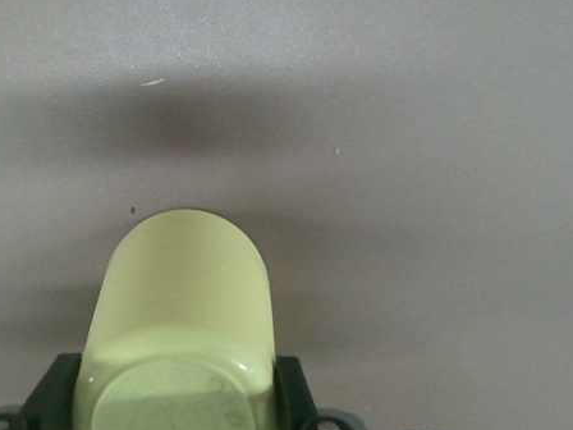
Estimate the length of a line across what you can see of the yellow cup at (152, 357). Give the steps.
True span: about 5.3 cm
Opposite edges: (83, 357), (274, 357)
Span in pixels = 274 - 83 = 191 px
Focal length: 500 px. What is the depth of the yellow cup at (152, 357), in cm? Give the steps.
Distance = focal length * true span / span in pixels = 500 * 5.3 / 191 = 13.9 cm
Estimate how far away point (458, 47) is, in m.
0.192
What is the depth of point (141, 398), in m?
0.129
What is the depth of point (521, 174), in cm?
20.4
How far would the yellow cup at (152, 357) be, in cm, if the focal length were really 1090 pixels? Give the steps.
Distance = focal length * true span / span in pixels = 1090 * 5.3 / 191 = 30.2 cm
